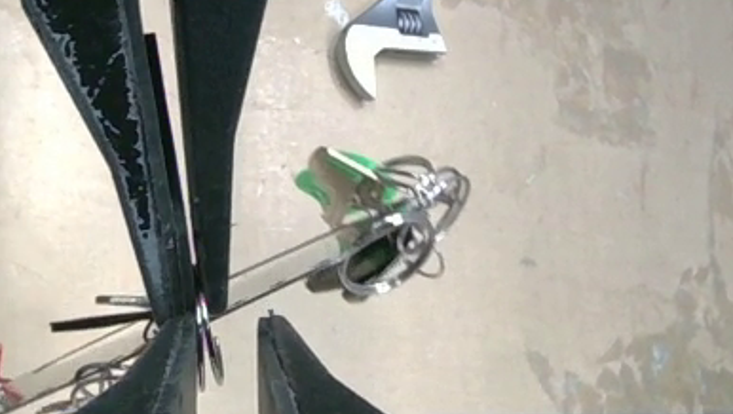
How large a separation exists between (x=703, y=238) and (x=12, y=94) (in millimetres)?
460

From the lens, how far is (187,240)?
0.473 ft

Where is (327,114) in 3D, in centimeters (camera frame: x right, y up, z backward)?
(-2.5, 5.5, -48.9)

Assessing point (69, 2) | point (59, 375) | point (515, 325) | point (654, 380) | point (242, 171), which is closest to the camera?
point (69, 2)

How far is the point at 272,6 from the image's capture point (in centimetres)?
48.7

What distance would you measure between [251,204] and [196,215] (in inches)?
12.62

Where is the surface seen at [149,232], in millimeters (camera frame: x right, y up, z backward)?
(-37, -4, -137)

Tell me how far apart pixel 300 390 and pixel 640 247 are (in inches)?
20.12

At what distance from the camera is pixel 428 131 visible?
0.518 m

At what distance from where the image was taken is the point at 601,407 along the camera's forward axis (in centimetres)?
53.6

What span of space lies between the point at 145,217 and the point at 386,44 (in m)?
0.381

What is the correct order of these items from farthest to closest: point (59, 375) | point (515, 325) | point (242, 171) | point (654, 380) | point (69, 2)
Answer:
point (654, 380) > point (515, 325) > point (242, 171) > point (59, 375) > point (69, 2)

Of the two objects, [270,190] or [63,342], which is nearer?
[63,342]

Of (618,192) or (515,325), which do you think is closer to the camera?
(515,325)

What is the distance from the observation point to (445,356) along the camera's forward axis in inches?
19.48

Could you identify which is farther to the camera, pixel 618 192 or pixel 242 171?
pixel 618 192

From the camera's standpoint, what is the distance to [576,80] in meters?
0.580

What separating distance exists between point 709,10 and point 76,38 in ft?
2.052

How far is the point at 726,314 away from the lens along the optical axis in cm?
59.6

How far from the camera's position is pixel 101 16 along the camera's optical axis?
4.46 inches

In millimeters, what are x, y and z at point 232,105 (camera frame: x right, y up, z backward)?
(-21, 16, -128)

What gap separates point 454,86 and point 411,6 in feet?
0.191

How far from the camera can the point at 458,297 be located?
50.6cm
